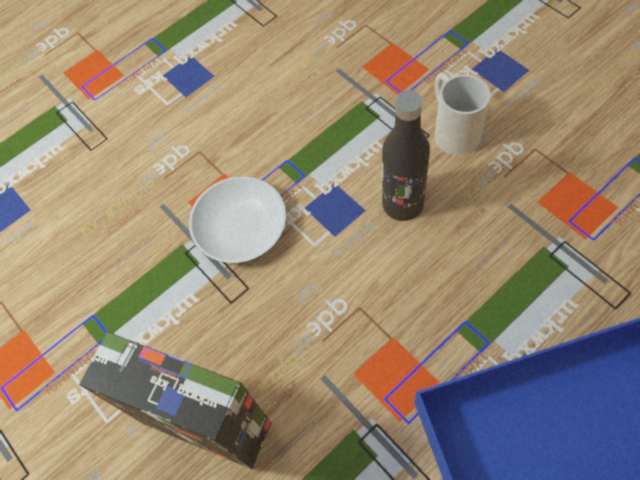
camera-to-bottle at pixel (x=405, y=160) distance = 0.799m.
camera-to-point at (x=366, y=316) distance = 0.871m.
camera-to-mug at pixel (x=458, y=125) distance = 0.908m.
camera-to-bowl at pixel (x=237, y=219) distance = 0.950m.
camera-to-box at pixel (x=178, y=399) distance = 0.638m.
